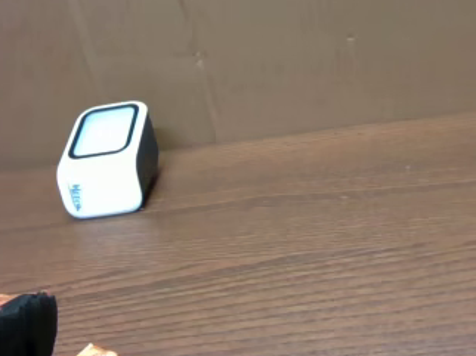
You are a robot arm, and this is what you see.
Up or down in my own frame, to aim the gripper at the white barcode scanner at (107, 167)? You'd move down.
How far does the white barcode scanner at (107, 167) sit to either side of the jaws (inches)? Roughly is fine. Around 7 inches to the left.
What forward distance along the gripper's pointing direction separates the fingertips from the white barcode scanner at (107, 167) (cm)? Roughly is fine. Looks like 38 centimetres.
